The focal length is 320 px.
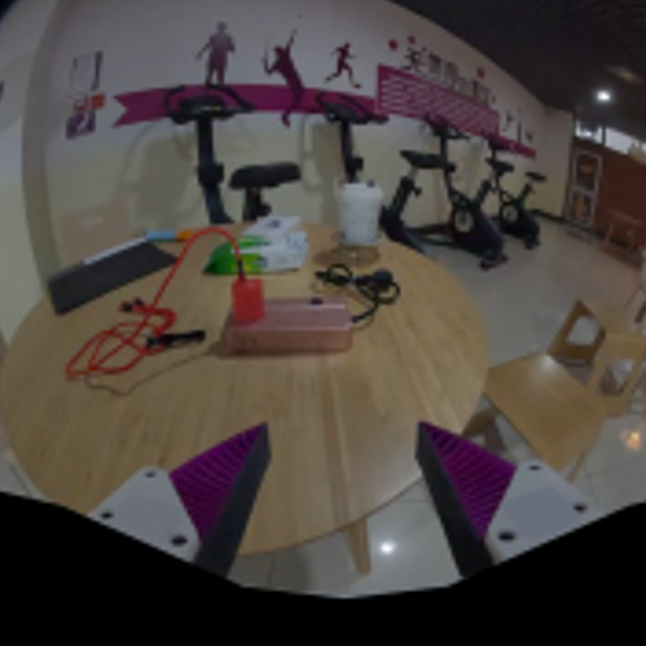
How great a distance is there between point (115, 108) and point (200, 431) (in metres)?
2.09

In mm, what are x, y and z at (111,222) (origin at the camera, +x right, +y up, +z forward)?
(-1017, 460, 1224)

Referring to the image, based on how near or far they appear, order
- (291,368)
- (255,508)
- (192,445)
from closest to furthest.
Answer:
(255,508) → (192,445) → (291,368)

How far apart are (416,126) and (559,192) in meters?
4.77

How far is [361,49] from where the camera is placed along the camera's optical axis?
1959 mm

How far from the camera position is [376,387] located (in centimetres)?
34.0

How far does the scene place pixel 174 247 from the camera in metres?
0.74

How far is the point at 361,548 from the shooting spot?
653mm

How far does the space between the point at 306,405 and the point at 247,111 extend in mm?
1693

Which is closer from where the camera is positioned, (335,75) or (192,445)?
(192,445)

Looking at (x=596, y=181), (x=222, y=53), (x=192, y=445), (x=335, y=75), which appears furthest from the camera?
(x=596, y=181)

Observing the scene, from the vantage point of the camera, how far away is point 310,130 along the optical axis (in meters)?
2.16

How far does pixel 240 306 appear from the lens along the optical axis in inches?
14.81

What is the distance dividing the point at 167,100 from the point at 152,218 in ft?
2.67

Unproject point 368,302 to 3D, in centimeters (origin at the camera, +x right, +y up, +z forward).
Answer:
(7.2, 3.2, 50.4)

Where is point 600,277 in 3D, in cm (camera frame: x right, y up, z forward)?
(342.7, 52.5, 282.8)

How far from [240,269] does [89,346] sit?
0.27 m

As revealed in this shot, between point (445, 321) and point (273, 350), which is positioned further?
point (445, 321)

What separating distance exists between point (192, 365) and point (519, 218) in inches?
171.28

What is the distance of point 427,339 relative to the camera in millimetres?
415

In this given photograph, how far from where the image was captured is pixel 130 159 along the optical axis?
1.54 metres

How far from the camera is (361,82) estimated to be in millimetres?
2146

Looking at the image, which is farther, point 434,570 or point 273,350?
point 434,570
